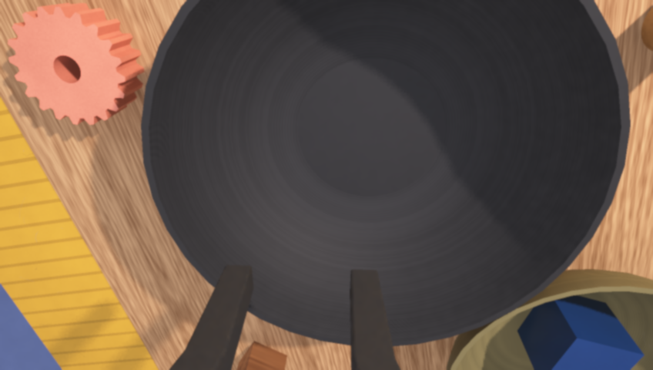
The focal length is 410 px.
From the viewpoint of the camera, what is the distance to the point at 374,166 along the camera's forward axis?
8.57 inches

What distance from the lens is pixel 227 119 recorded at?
0.194 metres

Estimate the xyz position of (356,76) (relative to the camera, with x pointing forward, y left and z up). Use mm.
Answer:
(196, -14, 51)

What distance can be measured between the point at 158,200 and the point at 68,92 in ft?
0.245

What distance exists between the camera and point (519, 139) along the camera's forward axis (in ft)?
0.621

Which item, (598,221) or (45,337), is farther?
(45,337)

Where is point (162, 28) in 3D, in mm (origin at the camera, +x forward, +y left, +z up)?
(196, 78, 74)

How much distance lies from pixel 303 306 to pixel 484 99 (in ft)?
0.442

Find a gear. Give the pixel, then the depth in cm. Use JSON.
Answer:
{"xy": [92, 52], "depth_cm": 18.4}

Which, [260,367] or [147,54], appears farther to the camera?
[260,367]

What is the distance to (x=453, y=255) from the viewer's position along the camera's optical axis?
0.215 metres

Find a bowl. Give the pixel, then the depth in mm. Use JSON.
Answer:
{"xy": [386, 152], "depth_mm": 213}

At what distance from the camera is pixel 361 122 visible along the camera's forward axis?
207 mm

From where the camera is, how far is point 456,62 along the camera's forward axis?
0.187 metres

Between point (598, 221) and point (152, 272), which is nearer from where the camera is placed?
point (598, 221)

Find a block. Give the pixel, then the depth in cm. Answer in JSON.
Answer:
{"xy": [577, 337], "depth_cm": 21.4}

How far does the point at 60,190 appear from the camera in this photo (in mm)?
243

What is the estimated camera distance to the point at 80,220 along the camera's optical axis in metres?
0.252

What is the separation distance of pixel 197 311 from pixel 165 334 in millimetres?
36

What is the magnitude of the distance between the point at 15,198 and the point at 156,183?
0.143m
